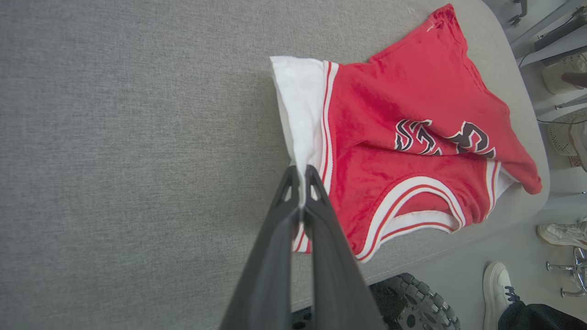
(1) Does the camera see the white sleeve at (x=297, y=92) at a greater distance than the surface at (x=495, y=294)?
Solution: no
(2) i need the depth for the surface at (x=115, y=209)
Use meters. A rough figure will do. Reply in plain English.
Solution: From the viewpoint of this photo, the surface at (x=115, y=209) is 0.14 m away.
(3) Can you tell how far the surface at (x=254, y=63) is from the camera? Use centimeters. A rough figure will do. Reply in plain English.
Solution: The distance from the camera to the surface at (x=254, y=63) is 19 cm.
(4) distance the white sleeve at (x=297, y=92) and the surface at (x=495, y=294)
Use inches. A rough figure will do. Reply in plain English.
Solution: The distance of the white sleeve at (x=297, y=92) from the surface at (x=495, y=294) is about 41 in.
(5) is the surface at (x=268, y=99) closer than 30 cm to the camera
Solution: yes
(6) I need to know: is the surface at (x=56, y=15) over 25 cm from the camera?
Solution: no
